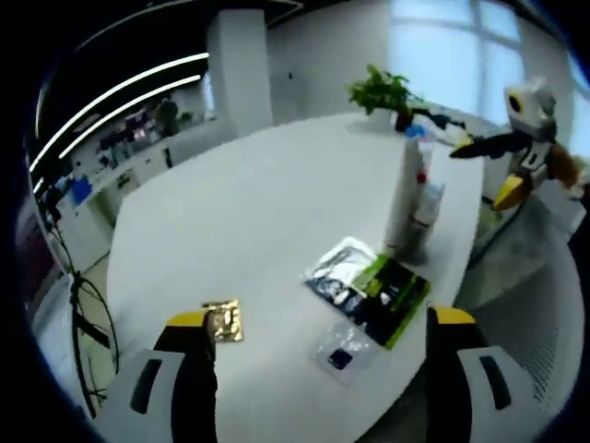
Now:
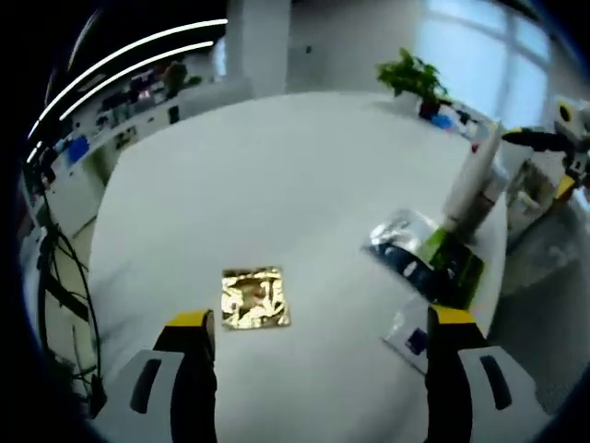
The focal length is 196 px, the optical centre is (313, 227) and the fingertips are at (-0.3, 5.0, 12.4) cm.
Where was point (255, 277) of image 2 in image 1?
[222, 307]
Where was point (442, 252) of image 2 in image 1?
[379, 278]
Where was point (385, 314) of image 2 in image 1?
[314, 337]
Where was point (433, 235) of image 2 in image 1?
[371, 264]
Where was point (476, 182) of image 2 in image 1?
[404, 208]
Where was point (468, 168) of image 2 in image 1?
[397, 194]
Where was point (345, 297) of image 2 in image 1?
[283, 322]
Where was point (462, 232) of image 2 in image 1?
[405, 256]
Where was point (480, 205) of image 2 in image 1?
[413, 229]
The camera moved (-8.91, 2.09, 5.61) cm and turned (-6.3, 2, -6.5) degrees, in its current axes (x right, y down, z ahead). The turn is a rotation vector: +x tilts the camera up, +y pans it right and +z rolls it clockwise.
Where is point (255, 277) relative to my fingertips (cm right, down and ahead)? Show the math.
Match in image 1: (222, 307)
Lens distortion: too large to triangulate
Depth ≈ 18.7 cm
Right of the camera ≈ -5.8 cm
Down from the camera ≈ 5.0 cm
Offset = (right, down, depth) − fingertips = (-5.8, 5.0, 18.7) − (-0.3, 5.0, 12.4) = (-5.5, 0.0, 6.3) cm
Between the fingers? no
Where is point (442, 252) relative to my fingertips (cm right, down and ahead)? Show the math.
Match in image 1: (379, 278)
Lens distortion: too large to triangulate
Depth ≈ 21.2 cm
Right of the camera ≈ 16.8 cm
Down from the camera ≈ 3.2 cm
Offset = (right, down, depth) − fingertips = (16.8, 3.2, 21.2) − (-0.3, 5.0, 12.4) = (17.1, -1.8, 8.8) cm
Between the fingers? no
